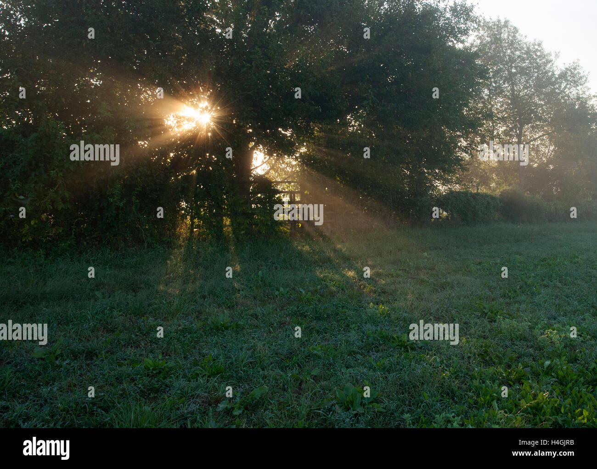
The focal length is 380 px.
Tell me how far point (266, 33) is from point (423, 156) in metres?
7.66

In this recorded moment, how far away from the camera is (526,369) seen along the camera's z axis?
4066 millimetres

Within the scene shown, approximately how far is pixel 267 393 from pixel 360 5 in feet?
40.0

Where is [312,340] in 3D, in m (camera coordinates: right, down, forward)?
(0.19, 1.37, 4.91)

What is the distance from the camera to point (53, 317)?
5430 mm

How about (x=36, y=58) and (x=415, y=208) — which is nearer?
(x=36, y=58)

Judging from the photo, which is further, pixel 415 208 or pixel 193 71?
pixel 415 208

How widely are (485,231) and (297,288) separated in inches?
530

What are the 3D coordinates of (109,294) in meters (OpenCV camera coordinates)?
(-3.31, 1.04, 6.65)

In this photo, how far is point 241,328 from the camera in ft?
17.4

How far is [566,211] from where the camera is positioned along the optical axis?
94.5 ft

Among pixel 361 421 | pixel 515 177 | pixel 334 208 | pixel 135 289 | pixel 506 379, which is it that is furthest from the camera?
pixel 515 177

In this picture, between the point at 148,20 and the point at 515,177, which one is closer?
the point at 148,20

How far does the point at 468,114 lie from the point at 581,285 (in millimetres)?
9211

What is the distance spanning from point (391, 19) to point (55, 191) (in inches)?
438

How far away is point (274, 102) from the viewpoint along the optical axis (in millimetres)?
10875

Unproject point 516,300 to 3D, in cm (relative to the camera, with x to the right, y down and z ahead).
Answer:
(391, 117, 678)

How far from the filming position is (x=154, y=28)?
31.9ft

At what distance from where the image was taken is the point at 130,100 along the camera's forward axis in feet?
30.4

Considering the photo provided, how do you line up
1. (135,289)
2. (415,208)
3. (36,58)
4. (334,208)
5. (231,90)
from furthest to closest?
1. (415,208)
2. (334,208)
3. (231,90)
4. (36,58)
5. (135,289)

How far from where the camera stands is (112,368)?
403cm

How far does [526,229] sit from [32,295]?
21.0 meters

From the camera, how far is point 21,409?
3230 mm
